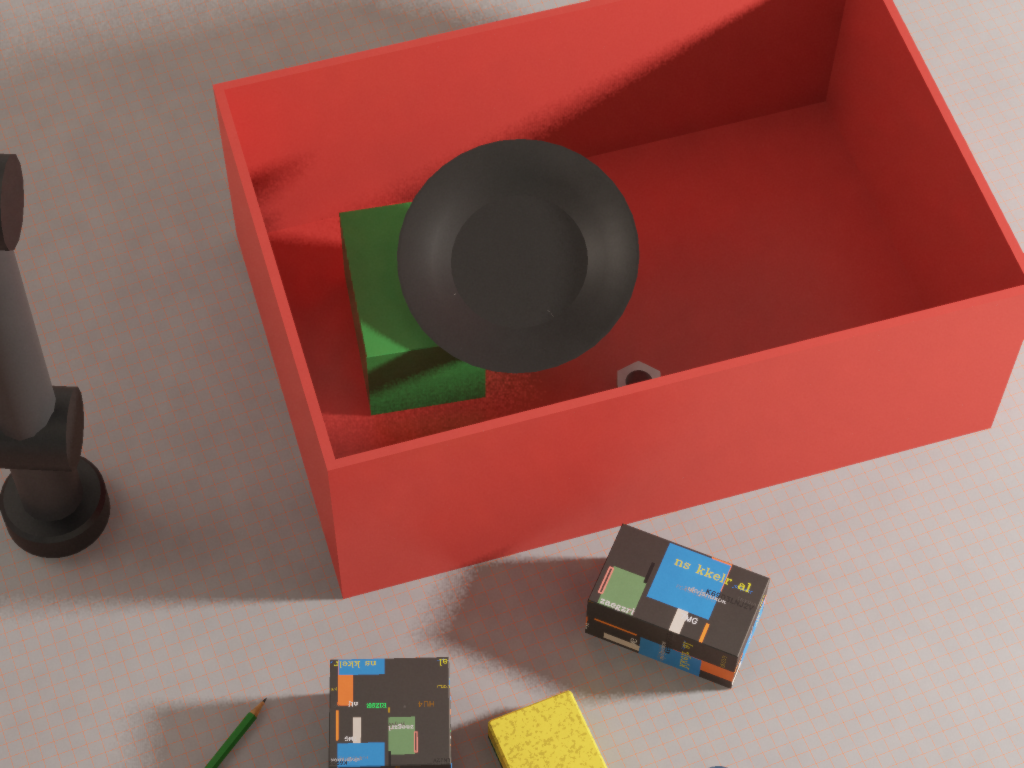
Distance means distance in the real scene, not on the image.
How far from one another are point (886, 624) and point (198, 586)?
588 mm

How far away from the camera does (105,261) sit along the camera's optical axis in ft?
6.905

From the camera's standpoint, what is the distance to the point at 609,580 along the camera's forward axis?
1862mm

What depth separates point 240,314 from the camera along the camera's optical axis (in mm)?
2074

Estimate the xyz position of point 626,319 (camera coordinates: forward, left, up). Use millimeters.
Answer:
(2072, -106, 59)

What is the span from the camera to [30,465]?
182.1 cm

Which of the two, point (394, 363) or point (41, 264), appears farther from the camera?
point (41, 264)

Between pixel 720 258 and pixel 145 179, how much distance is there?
1.821 feet

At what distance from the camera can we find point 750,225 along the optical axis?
213.0 cm

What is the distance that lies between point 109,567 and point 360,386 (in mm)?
278

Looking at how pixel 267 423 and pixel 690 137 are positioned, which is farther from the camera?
pixel 690 137

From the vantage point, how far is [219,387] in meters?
2.032

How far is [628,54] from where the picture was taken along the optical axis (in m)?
2.058

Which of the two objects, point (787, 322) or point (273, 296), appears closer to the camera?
point (273, 296)

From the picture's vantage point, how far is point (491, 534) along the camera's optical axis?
190.2 centimetres

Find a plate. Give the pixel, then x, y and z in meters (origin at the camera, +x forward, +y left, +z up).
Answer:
(518,256), at (1.960, -0.006, 0.111)

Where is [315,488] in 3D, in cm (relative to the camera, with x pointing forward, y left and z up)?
(191.7, 16.8, -8.9)

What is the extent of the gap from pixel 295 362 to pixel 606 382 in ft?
1.177
